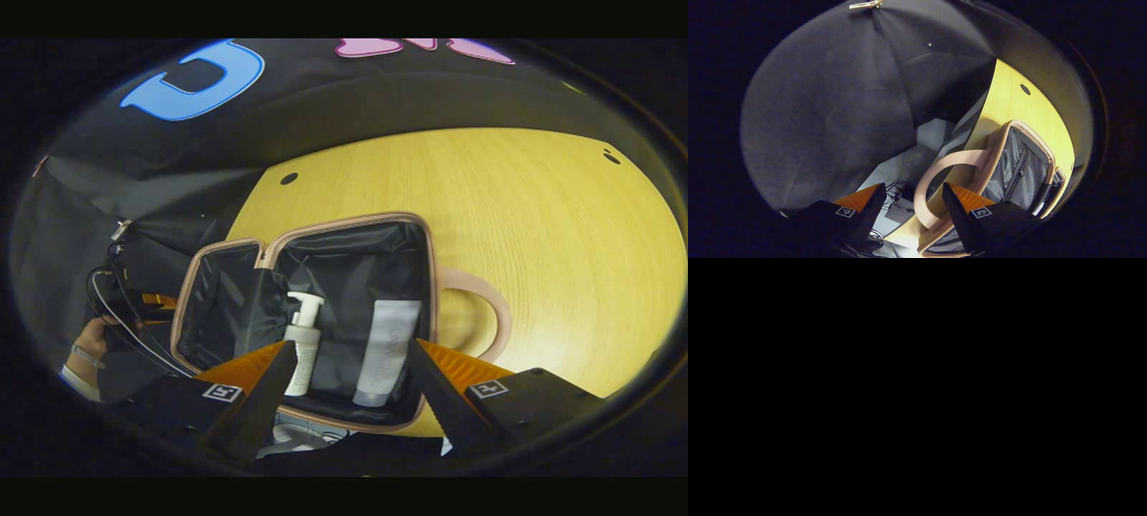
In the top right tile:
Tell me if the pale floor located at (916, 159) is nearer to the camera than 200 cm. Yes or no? Yes
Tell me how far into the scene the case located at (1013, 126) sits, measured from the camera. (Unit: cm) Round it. Approx. 15 cm
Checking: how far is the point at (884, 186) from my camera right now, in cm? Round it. Approx. 14 cm
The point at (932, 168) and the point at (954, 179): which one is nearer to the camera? The point at (932, 168)
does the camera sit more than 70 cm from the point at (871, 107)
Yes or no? No
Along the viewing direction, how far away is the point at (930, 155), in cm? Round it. Approx. 103 cm
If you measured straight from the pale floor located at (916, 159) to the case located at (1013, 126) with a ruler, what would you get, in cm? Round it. Approx. 92 cm
